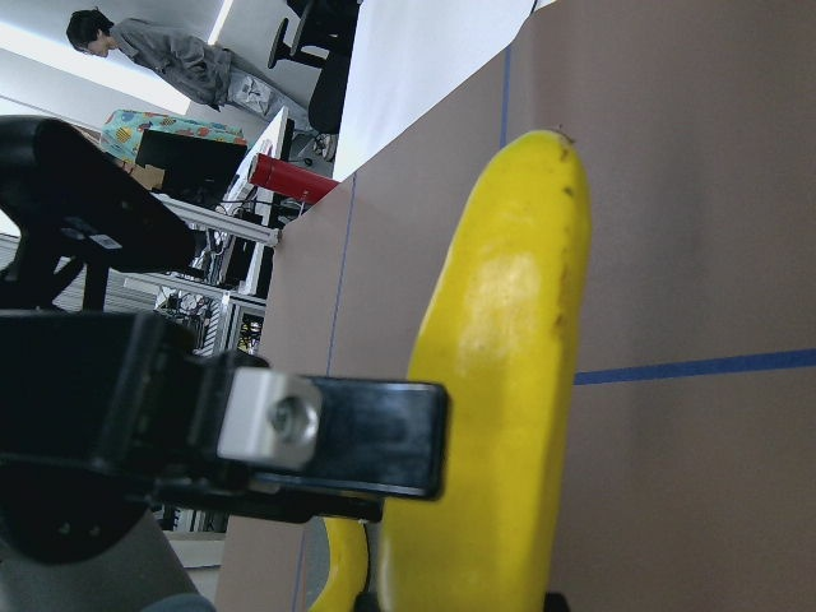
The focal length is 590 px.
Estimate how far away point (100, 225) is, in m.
0.195
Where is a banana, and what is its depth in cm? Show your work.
Position in the image: (497, 338)
Edges: (410, 363), (571, 386)
Span in the image = sqrt((571 - 410)**2 + (386 - 363)**2) = 163 px
Actual span ~ 4.2 cm
Distance from the camera = focal length * actual span / span in the image = 590 * 4.2 / 163 = 15.2 cm
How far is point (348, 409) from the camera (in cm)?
10.4
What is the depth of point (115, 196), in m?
0.193
